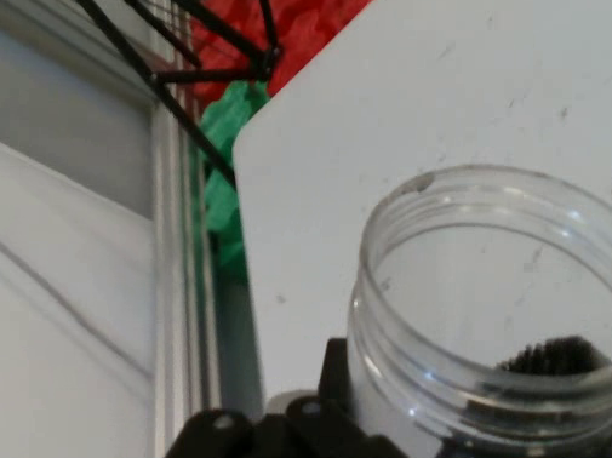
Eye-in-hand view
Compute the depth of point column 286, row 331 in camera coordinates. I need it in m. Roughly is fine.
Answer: 0.70 m.
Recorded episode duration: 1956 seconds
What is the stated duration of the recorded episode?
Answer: 1956 seconds
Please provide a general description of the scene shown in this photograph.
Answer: A clear, open container with a threaded rim is in the foreground, with a dark, bristly object visible through it. Black gripper parts appear along the bottom edge of the view. Crumpled red and green material and thin black bars are visible in the background.
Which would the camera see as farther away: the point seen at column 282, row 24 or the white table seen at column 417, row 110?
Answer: The point seen at column 282, row 24.
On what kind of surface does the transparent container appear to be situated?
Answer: A white tabletop with dark marks
